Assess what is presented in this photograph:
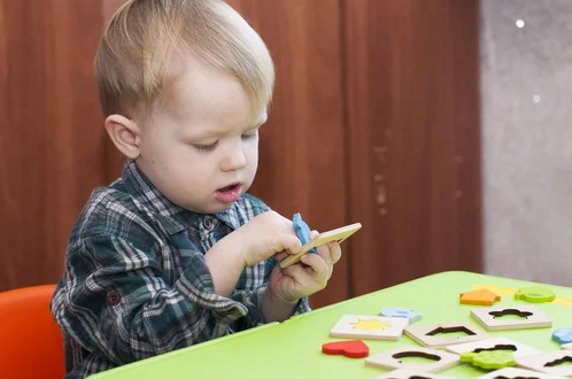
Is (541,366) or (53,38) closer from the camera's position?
(541,366)

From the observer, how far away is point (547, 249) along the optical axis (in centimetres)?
223

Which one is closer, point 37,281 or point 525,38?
point 37,281

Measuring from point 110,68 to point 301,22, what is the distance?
3.14 ft

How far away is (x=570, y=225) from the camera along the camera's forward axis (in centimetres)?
218

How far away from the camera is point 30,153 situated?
180 centimetres

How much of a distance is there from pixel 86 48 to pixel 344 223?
2.28 feet

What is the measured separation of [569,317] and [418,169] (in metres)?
1.28

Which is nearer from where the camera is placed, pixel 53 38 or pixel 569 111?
pixel 53 38

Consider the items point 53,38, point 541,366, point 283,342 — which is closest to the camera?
point 541,366

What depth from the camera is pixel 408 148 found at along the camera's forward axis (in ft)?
6.93

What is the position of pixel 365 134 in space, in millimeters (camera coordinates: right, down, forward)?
(189, -129, 2039)

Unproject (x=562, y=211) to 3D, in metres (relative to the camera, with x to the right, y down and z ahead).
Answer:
(0.71, 0.06, 2.19)

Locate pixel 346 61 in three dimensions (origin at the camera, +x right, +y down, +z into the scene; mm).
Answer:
(140, -298, 2011)

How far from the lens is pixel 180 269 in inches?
39.7

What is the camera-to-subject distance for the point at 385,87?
2067 mm

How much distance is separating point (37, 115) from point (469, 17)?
3.62 feet

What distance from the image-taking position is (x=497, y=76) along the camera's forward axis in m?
2.24

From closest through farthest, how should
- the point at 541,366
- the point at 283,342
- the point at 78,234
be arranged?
the point at 541,366
the point at 283,342
the point at 78,234

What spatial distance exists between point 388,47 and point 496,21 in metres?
0.35

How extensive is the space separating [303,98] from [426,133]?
37cm

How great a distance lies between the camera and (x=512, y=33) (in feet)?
7.23

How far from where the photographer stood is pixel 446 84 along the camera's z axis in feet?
7.12
